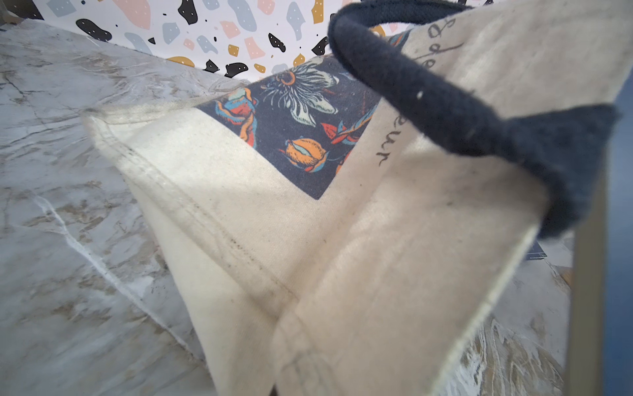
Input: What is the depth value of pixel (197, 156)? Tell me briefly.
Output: Pixel (197, 156) sits about 12.9cm away.
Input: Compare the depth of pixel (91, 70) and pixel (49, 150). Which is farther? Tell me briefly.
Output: Pixel (91, 70) is deeper.
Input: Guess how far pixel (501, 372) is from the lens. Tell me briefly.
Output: It's 27.1cm away.
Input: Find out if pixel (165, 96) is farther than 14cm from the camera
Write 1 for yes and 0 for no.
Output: 1
